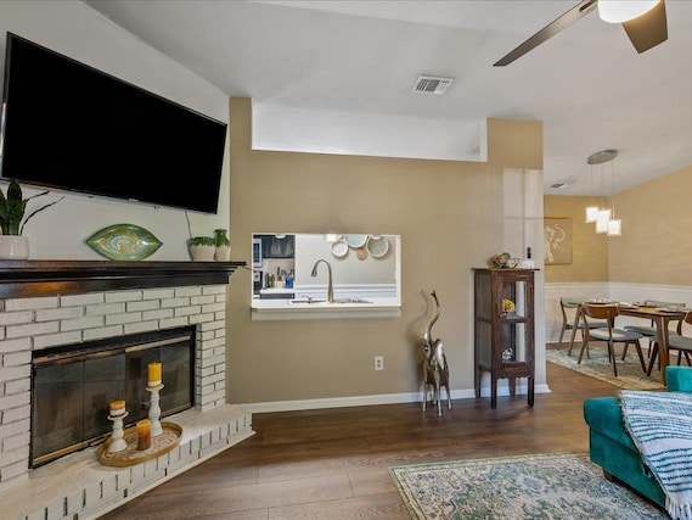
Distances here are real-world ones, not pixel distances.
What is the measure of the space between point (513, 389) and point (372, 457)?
6.09 ft

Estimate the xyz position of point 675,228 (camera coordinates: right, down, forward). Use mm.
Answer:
(4687, -450, 5164)

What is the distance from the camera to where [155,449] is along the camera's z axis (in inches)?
83.8

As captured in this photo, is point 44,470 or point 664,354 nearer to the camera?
point 44,470

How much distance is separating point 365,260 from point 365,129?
1909mm

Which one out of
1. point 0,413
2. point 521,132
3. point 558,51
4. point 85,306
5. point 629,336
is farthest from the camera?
point 629,336

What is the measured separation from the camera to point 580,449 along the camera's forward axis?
248 centimetres

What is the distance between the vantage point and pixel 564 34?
7.99ft

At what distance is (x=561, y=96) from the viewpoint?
3183 millimetres

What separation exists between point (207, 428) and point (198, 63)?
2.61 meters

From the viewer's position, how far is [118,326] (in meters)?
2.22

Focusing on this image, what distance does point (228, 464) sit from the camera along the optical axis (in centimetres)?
226

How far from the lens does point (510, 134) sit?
3578 mm

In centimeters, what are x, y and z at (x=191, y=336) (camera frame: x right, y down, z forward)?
(-120, 59, 273)

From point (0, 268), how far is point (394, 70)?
2.71 meters

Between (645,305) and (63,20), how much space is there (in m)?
6.44

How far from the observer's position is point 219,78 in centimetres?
278

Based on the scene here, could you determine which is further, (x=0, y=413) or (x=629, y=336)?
(x=629, y=336)

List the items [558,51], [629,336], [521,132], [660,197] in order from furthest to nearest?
1. [660,197]
2. [629,336]
3. [521,132]
4. [558,51]

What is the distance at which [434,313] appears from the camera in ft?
11.2

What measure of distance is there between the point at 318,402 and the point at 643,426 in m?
2.23

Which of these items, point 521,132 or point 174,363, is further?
point 521,132

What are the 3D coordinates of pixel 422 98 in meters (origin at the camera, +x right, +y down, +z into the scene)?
(0.66, -1.41, 3.11)
